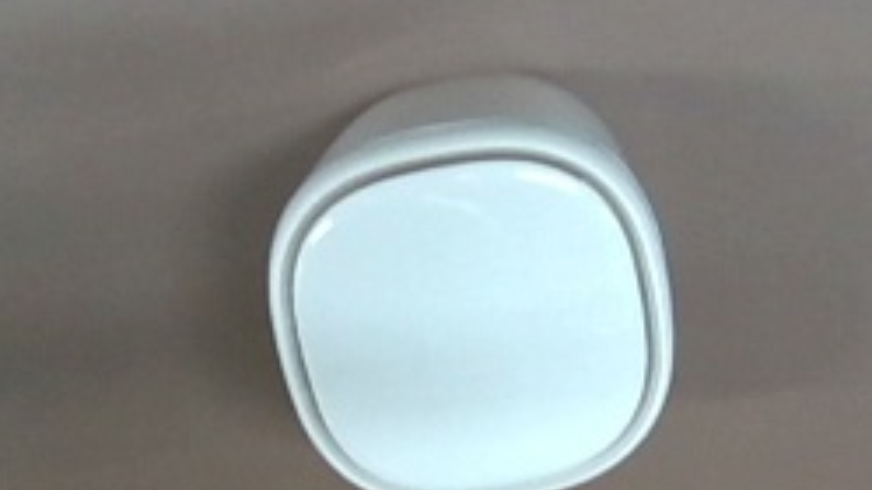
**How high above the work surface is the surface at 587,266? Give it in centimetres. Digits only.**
13.5

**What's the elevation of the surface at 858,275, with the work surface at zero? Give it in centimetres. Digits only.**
0.0

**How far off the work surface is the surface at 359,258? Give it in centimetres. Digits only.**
13.6

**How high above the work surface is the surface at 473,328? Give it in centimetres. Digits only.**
13.6

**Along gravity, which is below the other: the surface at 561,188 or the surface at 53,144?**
surface at 53,144

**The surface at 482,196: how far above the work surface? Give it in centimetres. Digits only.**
13.5

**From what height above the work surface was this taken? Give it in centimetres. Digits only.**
55.9

